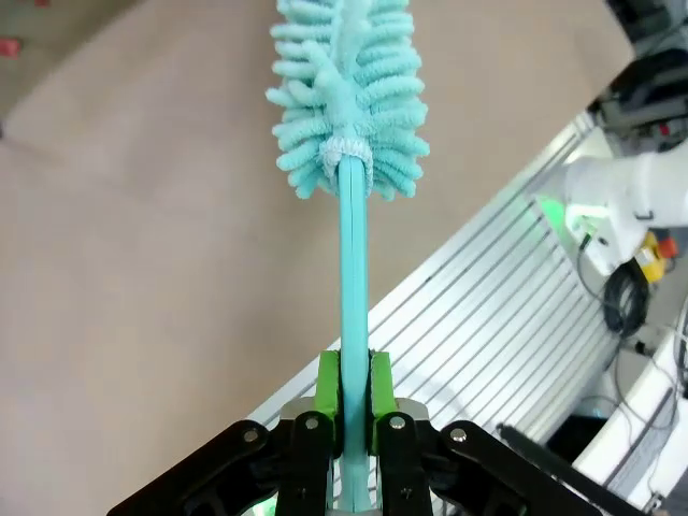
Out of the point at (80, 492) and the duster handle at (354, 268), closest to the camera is the duster handle at (354, 268).
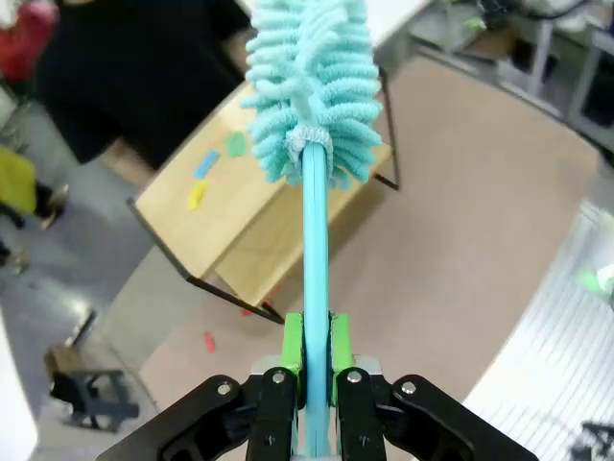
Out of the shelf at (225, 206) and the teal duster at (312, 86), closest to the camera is the teal duster.
